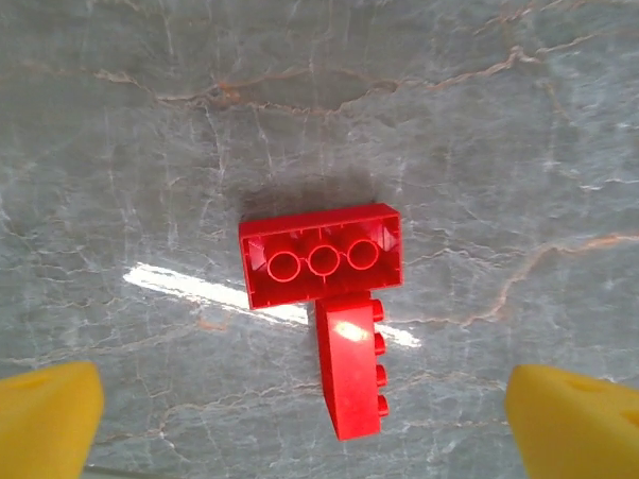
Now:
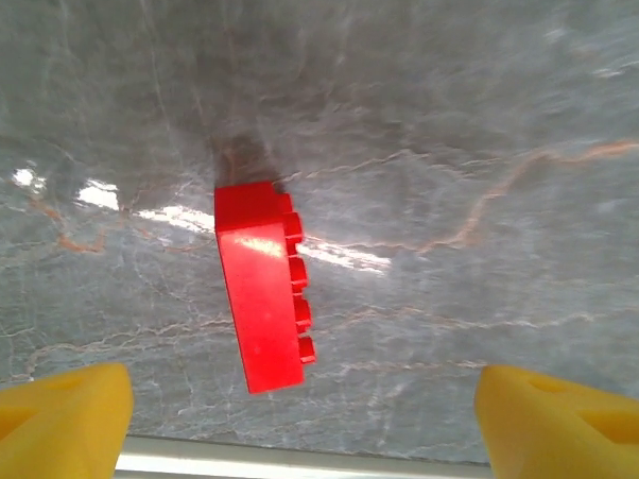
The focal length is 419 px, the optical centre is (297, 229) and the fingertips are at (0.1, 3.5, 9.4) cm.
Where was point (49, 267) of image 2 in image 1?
[187, 342]
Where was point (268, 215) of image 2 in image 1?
[360, 300]
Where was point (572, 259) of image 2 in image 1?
[589, 328]
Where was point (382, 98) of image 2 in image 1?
[428, 214]
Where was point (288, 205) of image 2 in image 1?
[367, 292]
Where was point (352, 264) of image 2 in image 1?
[410, 336]
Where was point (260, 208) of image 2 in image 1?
[353, 296]
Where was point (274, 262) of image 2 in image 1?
[364, 334]
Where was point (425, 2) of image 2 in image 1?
[454, 151]
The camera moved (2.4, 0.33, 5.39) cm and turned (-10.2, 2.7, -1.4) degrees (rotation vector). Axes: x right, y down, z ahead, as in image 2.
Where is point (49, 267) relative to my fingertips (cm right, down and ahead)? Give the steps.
In image 1: (187, 342)
Lens distortion: small
Without the rotation = (187, 342) rotated by (10.2, -2.7, 1.4) degrees = (168, 263)
Parallax in x = 168 - 49 = 119 px
Pixels from centre = 168 - 297 = -129 px
Depth = (focal length × move right - pixels from centre × move ahead) / parallax = (419 × 2.4 - (-129) × 5.39) / 119 = (1005.6 - (-695.31)) / 119 = 1700.91 / 119 = 14.3 cm
Right of the camera = (x - centre x) × depth / focal length = (49 - 297) × 14.3 / 419 = -8.5 cm
Down from the camera = (y - centre y) × depth / focal length = (267 - 229) × 14.3 / 419 = 1.3 cm
Offset = (right, down, depth) - fingertips = (-8.5, 1.3, 14.3) - (0.1, 3.5, 9.4) = (-8.6, -2.2, 4.9) cm
Would closing now pinch that exact spot? no
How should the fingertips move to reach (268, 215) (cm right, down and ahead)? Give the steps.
In image 1: (360, 300)
Lens distortion: small
Without the rotation = (360, 300) rotated by (10.2, -2.7, 1.4) degrees = (338, 226)
Parallax in x = 338 - 268 = 70 px
Pixels from centre = 338 - 297 = 41 px
Depth = (focal length × move right - pixels from centre × move ahead) / parallax = (419 × 2.4 - 41 × 5.39) / 70 = (1005.6 - 220.99) / 70 = 784.61 / 70 = 11.2 cm
Right of the camera = (x - centre x) × depth / focal length = (268 - 297) × 11.2 / 419 = -0.8 cm
Down from the camera = (y - centre y) × depth / focal length = (215 - 229) × 11.2 / 419 = -0.4 cm
Offset = (right, down, depth) - fingertips = (-0.8, -0.4, 11.2) - (0.1, 3.5, 9.4) = (-0.9, -3.9, 1.8) cm
Would closing now pinch that exact spot? no
